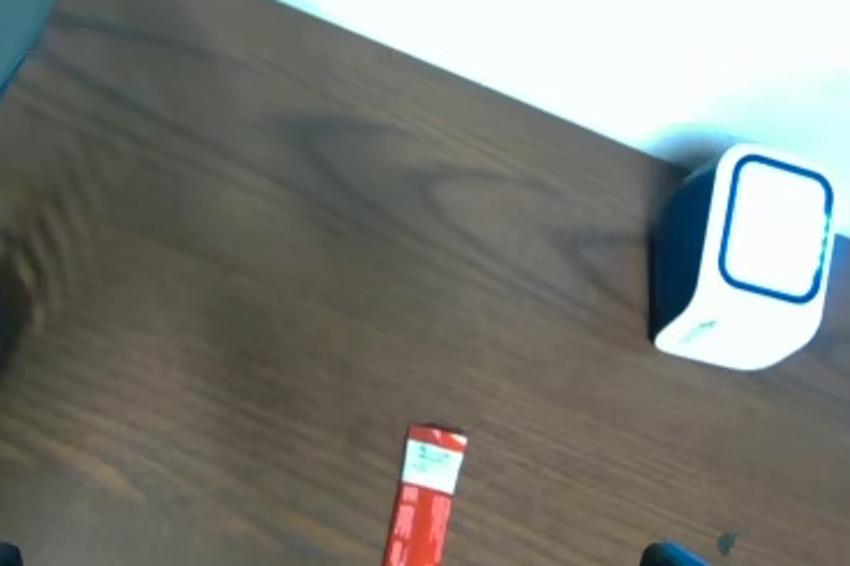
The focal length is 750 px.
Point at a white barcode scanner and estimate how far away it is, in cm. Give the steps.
Location: (744, 234)
Edge pixels: (730, 365), (753, 147)
Apparent size = √((753 − 730)² + (365 − 147)²) = 219 px
Physical size ≈ 13.9 cm
Distance from the camera = focal length × physical size / apparent size = 750 × 13.9 / 219 = 47.6 cm
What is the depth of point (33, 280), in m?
0.416
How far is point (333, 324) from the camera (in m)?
0.450
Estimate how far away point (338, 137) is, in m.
0.498
